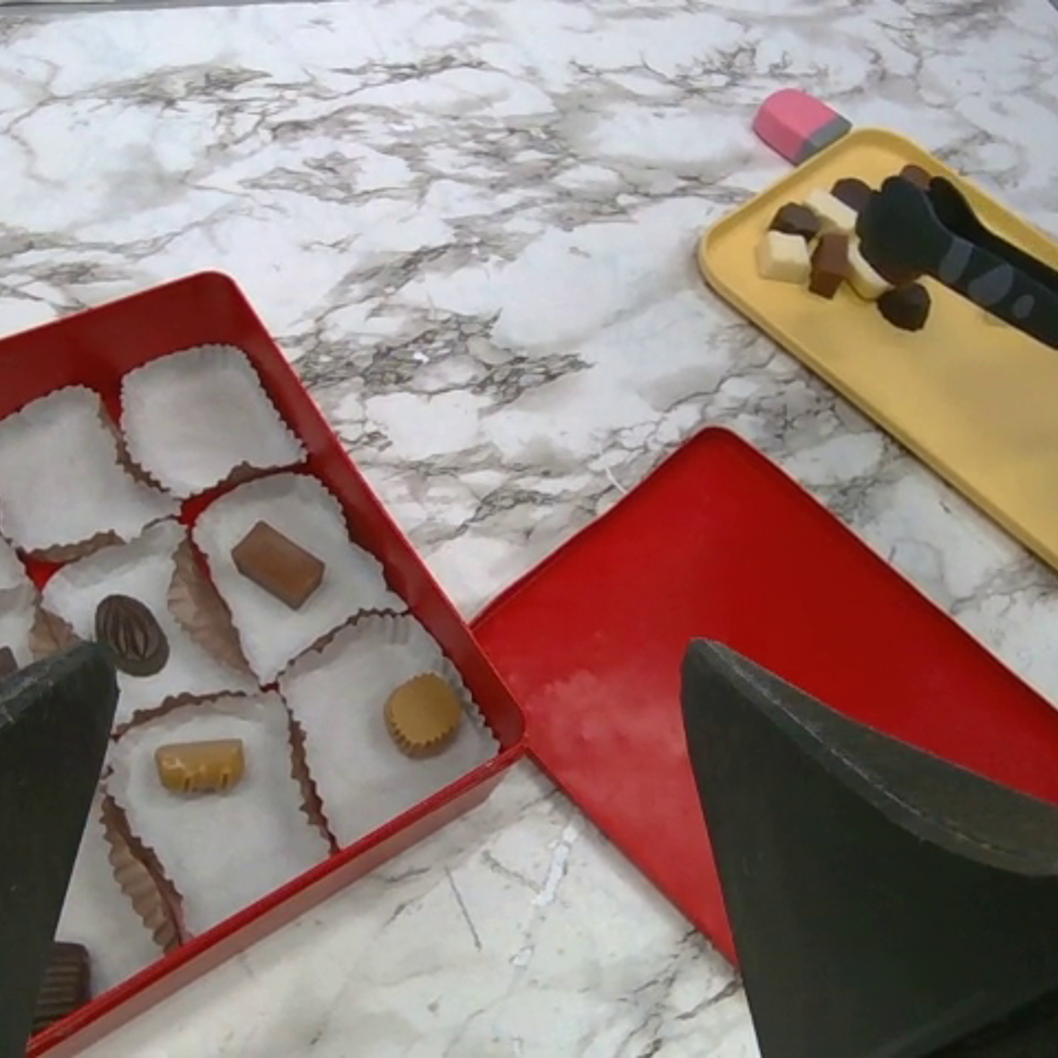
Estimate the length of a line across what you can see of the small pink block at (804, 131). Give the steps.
Real size ~ 5.0 cm
Opposite edges: (766, 102), (826, 147)
Size in the image = sqrt((826 - 766)**2 + (147 - 102)**2) = 75 px
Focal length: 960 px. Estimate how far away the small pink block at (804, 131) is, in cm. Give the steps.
Distance from the camera = focal length * real size / size in the image = 960 * 5.0 / 75 = 64.0 cm
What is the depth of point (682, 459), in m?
0.481
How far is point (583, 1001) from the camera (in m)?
0.353
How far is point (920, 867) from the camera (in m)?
0.077
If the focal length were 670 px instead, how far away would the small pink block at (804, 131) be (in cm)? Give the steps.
Distance from the camera = focal length * real size / size in the image = 670 * 5.0 / 75 = 44.7 cm
